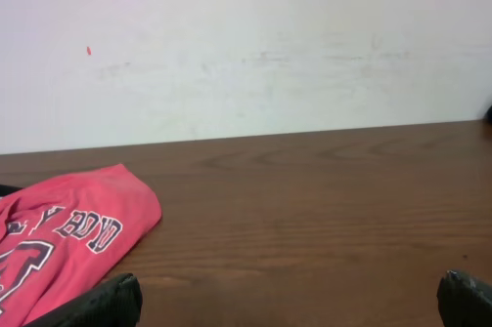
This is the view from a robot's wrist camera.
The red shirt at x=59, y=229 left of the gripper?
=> yes
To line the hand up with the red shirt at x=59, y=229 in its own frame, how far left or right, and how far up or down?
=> 10.2 inches left, 5.4 inches down
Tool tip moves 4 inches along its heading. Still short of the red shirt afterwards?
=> yes
